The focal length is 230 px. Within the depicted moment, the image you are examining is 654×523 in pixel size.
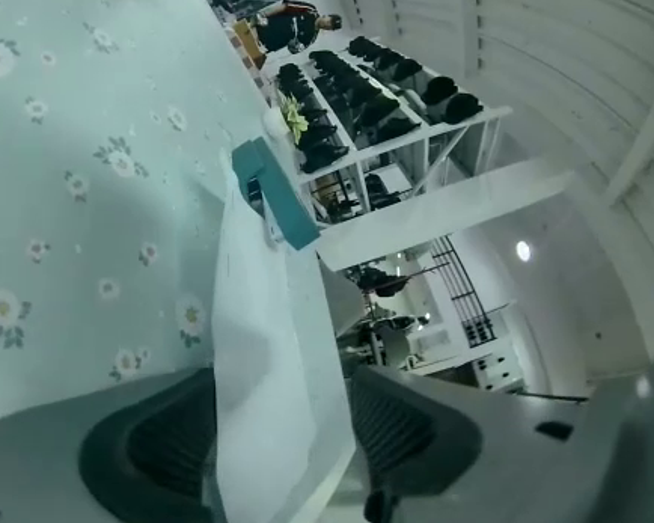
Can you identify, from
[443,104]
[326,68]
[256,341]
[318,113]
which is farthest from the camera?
[326,68]

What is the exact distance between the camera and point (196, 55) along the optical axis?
18.3 cm

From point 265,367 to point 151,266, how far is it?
10.9cm

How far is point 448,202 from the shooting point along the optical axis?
1.424 metres

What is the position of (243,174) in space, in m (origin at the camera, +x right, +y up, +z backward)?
(-0.078, 0.084, -0.197)

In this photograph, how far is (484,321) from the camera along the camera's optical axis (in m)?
5.666

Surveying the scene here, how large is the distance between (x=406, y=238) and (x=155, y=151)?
5.056 feet

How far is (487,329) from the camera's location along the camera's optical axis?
220.11 inches

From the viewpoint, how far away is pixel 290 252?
308 mm

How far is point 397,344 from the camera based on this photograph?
2293 millimetres

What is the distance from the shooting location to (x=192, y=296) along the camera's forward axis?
10.7cm

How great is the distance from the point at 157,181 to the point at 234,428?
0.483 feet

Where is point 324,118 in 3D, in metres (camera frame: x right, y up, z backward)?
(0.012, 0.970, -1.395)

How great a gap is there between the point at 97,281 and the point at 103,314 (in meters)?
0.013

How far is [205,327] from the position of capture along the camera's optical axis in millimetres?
110

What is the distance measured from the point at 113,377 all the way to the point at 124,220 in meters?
0.066

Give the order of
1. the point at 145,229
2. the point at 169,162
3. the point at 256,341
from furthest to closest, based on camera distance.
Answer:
1. the point at 256,341
2. the point at 169,162
3. the point at 145,229

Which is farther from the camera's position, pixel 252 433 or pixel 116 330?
pixel 252 433

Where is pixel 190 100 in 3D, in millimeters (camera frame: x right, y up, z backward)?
(-116, 146, -152)

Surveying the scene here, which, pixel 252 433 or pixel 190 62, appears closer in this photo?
pixel 252 433

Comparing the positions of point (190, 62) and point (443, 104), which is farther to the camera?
point (443, 104)

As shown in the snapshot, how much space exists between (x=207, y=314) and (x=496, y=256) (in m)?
7.517

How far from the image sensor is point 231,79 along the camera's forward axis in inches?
11.43
